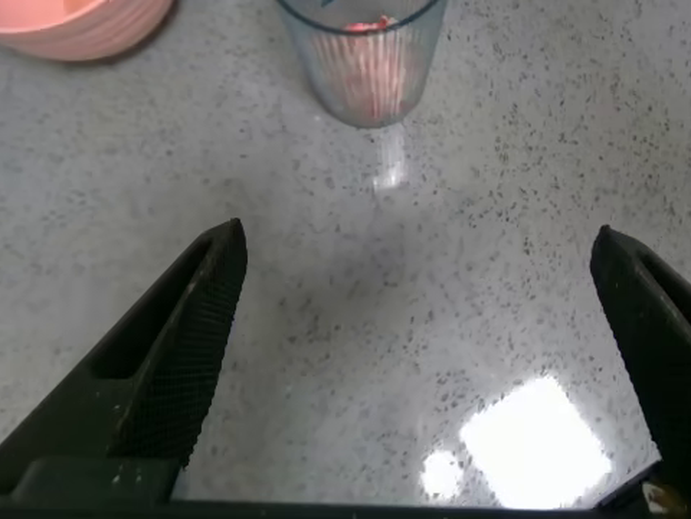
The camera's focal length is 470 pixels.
[request] Measured from the camera, is the cup at pixel (362, 58) farther than point (366, 434)? Write 1 for yes and 0 for no.
[reply] 0
[request] Tell me the distance between the cup at pixel (362, 58) and point (351, 475).
[reply] 8.7 in
[request] Please tell me the depth of point (89, 172) as seen from the camera.
[reply] 12.1 in
[request] Between point (39, 333) and point (89, 172), how far is it?
[reply] 4.1 in
[request] I'd like the distance from the camera to point (39, 333).
[reply] 11.6 in
[request] Range to point (353, 420)?
[reply] 10.6 in
[request] Length of the straight line joining point (366, 434) and point (353, 420)?
[reply] 0.4 in
